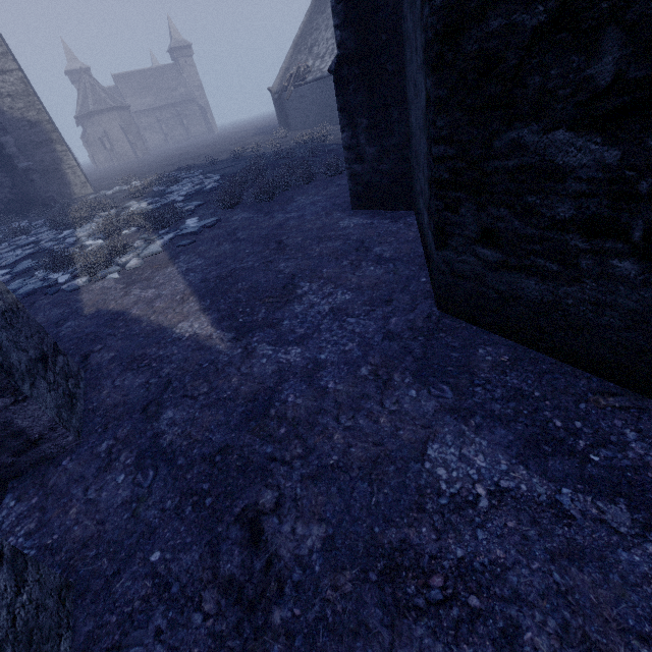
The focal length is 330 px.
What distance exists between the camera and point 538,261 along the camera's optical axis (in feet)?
6.98

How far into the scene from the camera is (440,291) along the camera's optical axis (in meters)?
3.03

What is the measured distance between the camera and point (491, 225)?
2.28 m

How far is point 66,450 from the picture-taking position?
273cm

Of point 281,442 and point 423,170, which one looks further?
point 423,170

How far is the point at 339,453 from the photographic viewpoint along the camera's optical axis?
2.16 m

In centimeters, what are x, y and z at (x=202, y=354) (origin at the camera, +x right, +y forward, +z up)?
(-131, 346, -30)

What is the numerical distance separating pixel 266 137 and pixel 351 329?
98.8 ft

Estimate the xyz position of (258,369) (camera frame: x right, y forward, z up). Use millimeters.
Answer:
(-635, 3055, -406)

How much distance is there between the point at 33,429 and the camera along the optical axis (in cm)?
252

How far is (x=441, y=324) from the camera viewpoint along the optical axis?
118 inches

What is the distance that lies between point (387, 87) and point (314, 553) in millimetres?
5618

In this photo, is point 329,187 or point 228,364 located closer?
point 228,364

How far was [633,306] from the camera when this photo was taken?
182 centimetres

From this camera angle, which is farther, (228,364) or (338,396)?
(228,364)

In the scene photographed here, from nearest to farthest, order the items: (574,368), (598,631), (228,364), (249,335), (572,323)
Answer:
(598,631) → (572,323) → (574,368) → (228,364) → (249,335)

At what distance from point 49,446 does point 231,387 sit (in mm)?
1487

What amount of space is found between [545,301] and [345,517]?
1907 millimetres

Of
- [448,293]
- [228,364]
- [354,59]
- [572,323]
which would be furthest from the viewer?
[354,59]

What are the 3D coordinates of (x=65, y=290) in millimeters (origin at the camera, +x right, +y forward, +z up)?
(-4853, 6078, 655)

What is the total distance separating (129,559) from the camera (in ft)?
6.25

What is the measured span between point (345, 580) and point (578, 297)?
2.10m

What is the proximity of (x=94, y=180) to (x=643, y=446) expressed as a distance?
40.4 m
